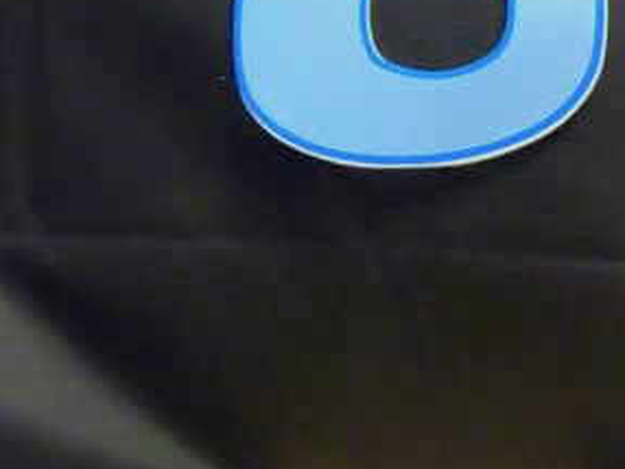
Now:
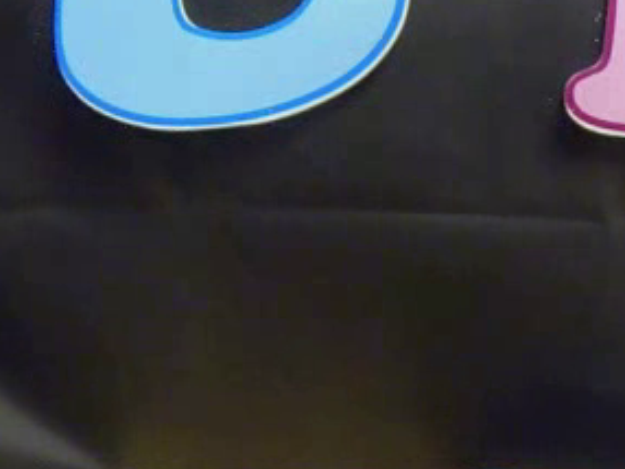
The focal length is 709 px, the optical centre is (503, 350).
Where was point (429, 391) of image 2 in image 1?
[605, 434]
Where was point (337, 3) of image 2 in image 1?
[534, 45]
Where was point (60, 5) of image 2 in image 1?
[238, 30]
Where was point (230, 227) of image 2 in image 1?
[417, 265]
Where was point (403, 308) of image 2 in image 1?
[588, 352]
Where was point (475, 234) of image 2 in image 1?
out of view
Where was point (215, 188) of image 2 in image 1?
[404, 226]
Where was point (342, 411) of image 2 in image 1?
[515, 450]
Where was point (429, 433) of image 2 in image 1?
out of view
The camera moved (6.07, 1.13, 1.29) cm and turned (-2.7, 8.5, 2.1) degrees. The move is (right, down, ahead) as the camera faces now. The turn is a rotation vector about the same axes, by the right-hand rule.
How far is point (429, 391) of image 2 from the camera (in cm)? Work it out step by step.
In image 1: (605, 434)
Lens distortion: too large to triangulate
Depth by eye ≈ 57.1 cm
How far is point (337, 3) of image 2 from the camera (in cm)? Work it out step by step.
In image 1: (534, 45)
Lens distortion: too large to triangulate
Depth by eye ≈ 42.9 cm
